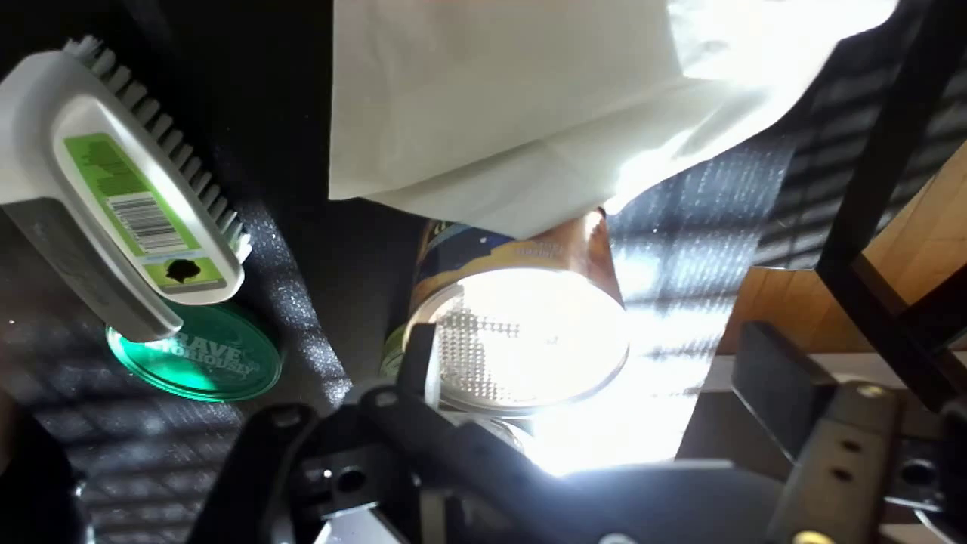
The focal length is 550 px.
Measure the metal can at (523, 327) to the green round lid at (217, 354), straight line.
19.1 centimetres
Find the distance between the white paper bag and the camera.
19.7 centimetres
